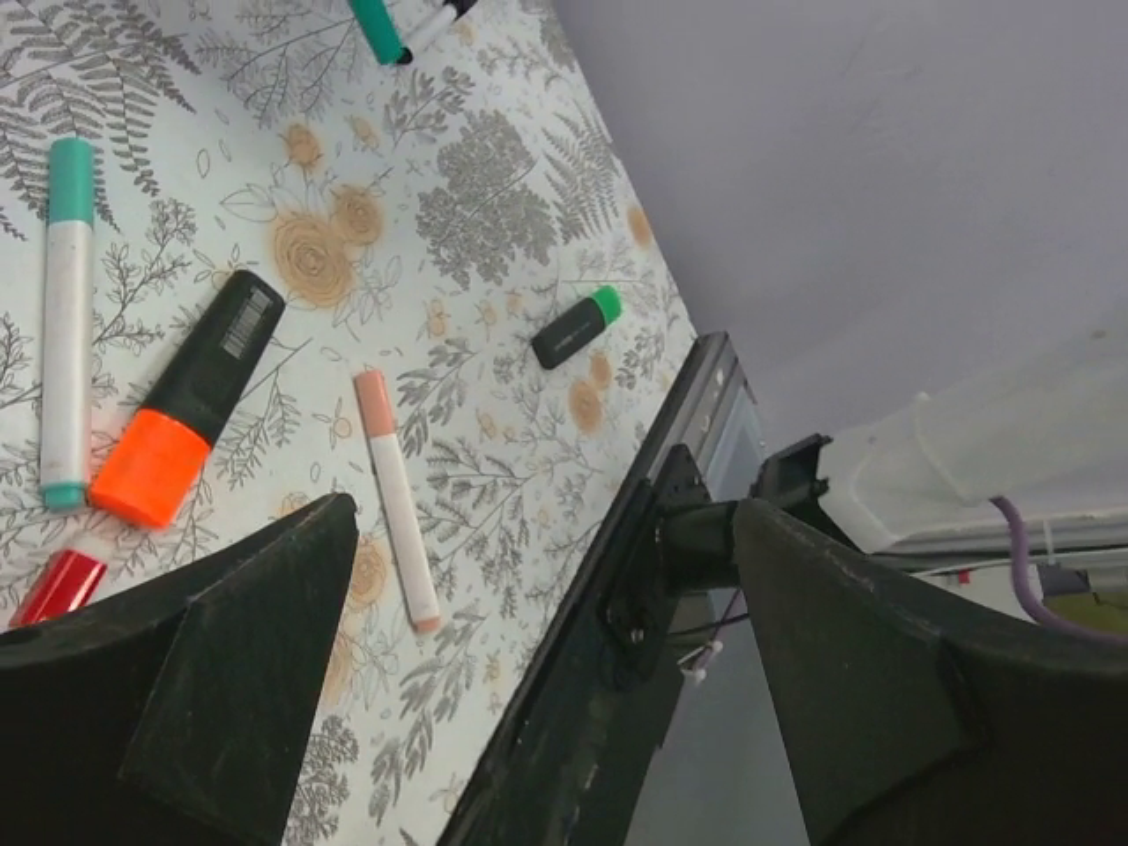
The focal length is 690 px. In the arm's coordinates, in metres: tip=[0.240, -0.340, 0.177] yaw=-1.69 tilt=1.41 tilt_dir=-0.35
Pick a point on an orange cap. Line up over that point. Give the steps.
Orange cap: pixel (147, 476)
Spot straight below the gripper: (170, 589)
Gap right in the picture ~ -0.024 m
Gap up in the picture ~ 0.030 m
Picture right, in the arm's axes = (cos(yaw), sin(yaw)) = (cos(-1.69), sin(-1.69)) = (-0.119, -0.993)
Picture up, in the arm's axes = (-sin(yaw), cos(yaw)) = (0.993, -0.119)
Move = gap right * picture right + gap up * picture up = -0.024 * (-0.119, -0.993) + 0.030 * (0.993, -0.119) = (0.033, 0.020) m
New position = tip + move = (0.240, -0.340) + (0.033, 0.020) = (0.273, -0.320) m
Length of the move = sqrt(0.033**2 + 0.020**2) = 0.039 m
Lined up already (within 0.02 m)? 0.039 >= 0.02, so no
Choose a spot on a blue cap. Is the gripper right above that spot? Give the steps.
Blue cap: pixel (73, 154)
Spot straight below the gripper: (170, 589)
Gap right in the picture ~ -0.071 m
Gap up in the picture ~ 0.131 m
Picture right, in the arm's axes = (cos(yaw), sin(yaw)) = (cos(-1.69), sin(-1.69)) = (-0.119, -0.993)
Picture up, in the arm's axes = (-sin(yaw), cos(yaw)) = (0.993, -0.119)
Move = gap right * picture right + gap up * picture up = -0.071 * (-0.119, -0.993) + 0.131 * (0.993, -0.119) = (0.139, 0.055) m
New position = tip + move = (0.240, -0.340) + (0.139, 0.055) = (0.379, -0.285) m
Length of the move = sqrt(0.139**2 + 0.055**2) = 0.149 m
Lined up (within 0.02 m)? 0.149 >= 0.02, so no
